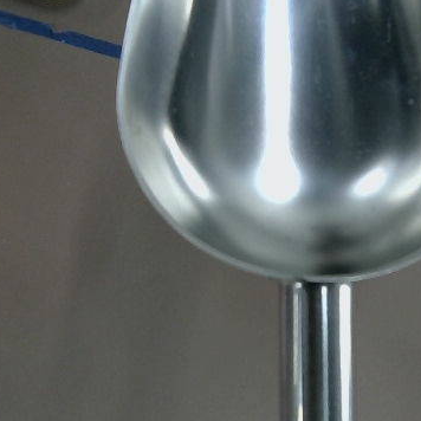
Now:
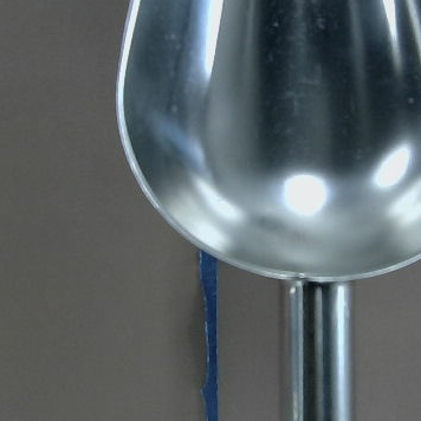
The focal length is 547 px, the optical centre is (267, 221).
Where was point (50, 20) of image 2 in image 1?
hidden
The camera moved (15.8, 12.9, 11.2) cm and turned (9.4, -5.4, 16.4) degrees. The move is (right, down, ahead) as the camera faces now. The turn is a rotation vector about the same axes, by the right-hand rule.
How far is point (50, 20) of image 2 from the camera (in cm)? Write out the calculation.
Same point in image 1: hidden, so can't triangulate
Depth ~ 30.4 cm
